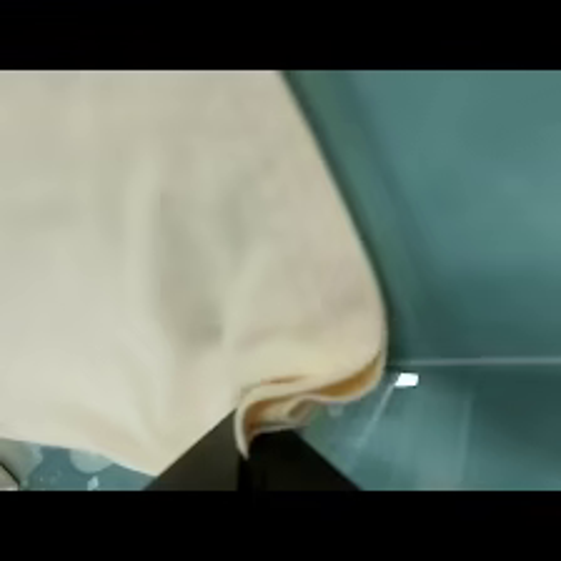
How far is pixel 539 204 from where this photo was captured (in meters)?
0.109

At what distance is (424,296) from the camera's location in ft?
0.456

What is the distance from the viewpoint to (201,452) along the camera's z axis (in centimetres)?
15.6

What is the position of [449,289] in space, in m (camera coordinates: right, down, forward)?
(0.048, -0.005, 0.134)

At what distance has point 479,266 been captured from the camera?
0.125m

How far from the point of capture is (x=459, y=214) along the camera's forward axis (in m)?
0.121

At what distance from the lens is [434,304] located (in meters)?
0.139

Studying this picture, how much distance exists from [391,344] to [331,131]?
59 mm

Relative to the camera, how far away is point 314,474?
0.456 feet

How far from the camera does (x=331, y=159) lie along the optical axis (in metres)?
0.132

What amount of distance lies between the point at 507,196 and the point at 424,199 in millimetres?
17

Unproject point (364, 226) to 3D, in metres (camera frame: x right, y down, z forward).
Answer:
(0.029, -0.020, 0.138)

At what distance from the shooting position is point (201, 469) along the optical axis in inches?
5.58

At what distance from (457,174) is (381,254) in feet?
0.093

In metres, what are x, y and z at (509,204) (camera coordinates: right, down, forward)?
(0.052, -0.021, 0.113)
